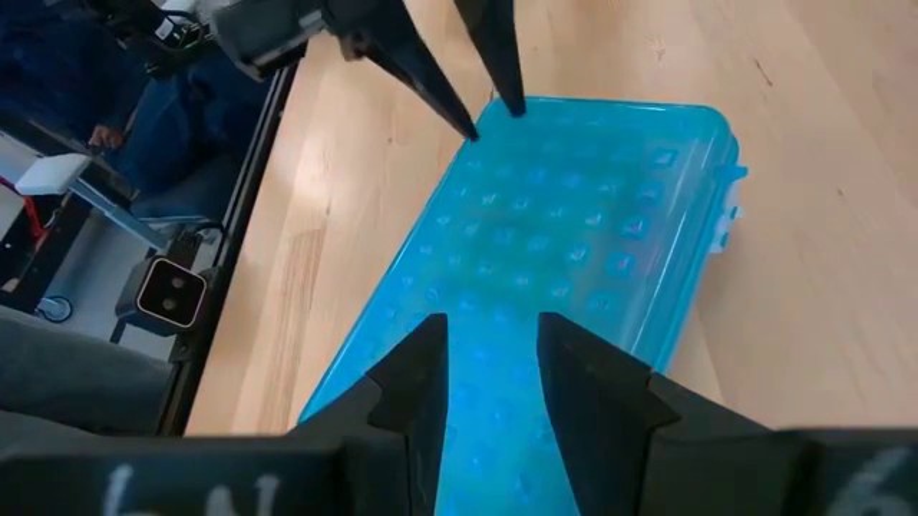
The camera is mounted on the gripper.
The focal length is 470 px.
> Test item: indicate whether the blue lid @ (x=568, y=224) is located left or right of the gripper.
right
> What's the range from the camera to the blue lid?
0.188 m
